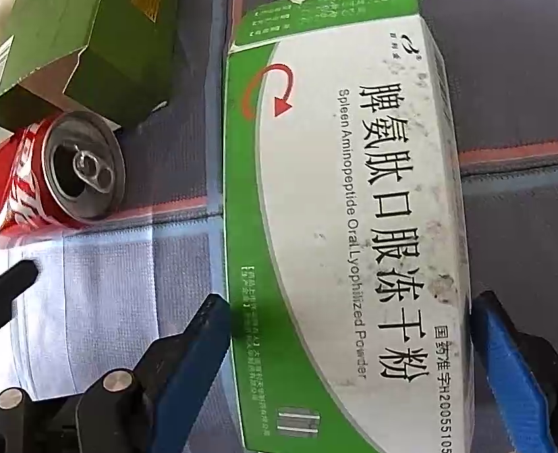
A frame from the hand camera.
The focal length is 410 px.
Q: Measure the point at (258,18) to the stiff medicine box at pixel (352,227), straight line. Answer in centimetres.
A: The distance is about 8.5 cm.
Q: What is the distance between the camera and the stiff medicine box at pixel (352,227) in centimetres?
A: That's 11.1 cm.
Q: I'm trying to figure out if the point at (66,26) or the point at (360,188) is closer to the camera. Which?
A: The nearer one is the point at (360,188).
Q: Please report the distance between the lens and the point at (234,394). Answer in centimetres.
A: Roughly 15.9 cm.
Q: Determine whether the point at (396,330) is located at a distance greater than 6 cm from the camera. Return a boolean.
A: True
Q: i need the depth for the point at (508,18)
Answer in centimetres.
A: Somewhere near 13.1 cm.
Q: What is the Euclidean distance between the point at (234,394) and the point at (419,309) in centimetres?
A: Looks like 9.4 cm.
